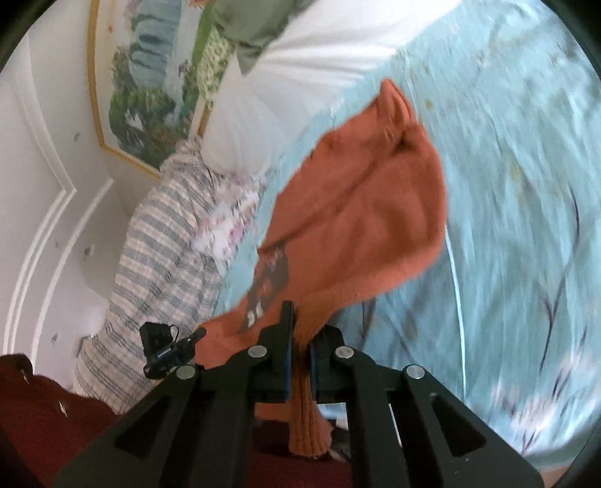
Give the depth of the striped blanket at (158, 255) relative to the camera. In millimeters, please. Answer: 784
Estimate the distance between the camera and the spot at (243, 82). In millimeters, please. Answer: 579
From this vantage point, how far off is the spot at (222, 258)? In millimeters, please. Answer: 892
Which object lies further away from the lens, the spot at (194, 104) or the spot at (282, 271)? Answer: spot at (194, 104)
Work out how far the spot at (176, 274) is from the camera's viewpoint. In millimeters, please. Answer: 820
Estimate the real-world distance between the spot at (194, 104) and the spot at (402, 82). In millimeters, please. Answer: 1043
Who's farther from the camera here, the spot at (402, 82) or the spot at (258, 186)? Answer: spot at (258, 186)
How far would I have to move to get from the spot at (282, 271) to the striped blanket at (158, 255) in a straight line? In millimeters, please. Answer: 635
